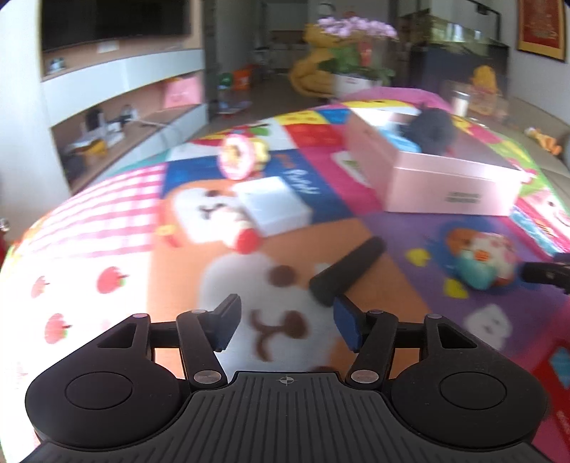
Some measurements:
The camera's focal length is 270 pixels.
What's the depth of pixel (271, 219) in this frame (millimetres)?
227mm
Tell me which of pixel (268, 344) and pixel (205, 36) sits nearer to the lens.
Pixel (268, 344)
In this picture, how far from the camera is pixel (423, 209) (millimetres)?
259mm
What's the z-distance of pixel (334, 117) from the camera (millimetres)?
515mm
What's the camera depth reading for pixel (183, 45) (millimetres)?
1720mm
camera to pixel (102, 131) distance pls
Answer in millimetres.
1242mm
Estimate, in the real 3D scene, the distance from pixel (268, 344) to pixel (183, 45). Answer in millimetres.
2449mm
